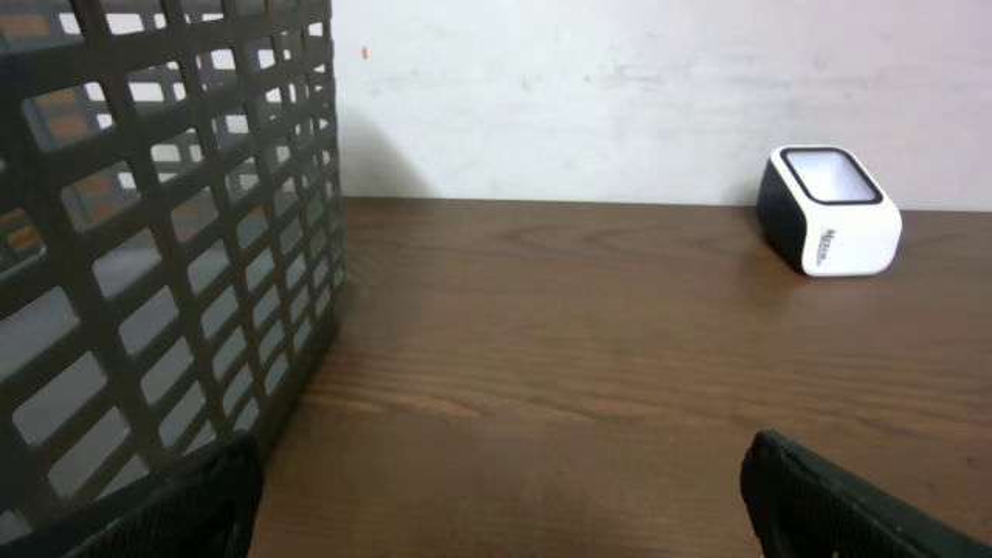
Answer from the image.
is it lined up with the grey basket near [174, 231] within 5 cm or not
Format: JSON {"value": false}
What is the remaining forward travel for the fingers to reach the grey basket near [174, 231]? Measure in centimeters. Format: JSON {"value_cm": 9.6}
